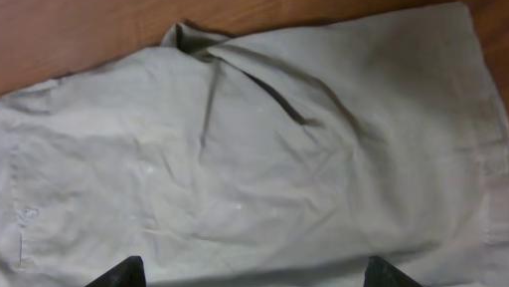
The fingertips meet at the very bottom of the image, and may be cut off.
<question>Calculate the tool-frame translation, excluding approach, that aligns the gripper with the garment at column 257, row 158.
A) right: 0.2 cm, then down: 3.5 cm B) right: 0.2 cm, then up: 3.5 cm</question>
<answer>A</answer>
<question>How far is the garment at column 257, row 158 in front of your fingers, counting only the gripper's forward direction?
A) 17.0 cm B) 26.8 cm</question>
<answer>A</answer>
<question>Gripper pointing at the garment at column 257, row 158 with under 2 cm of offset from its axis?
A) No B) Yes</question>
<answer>A</answer>
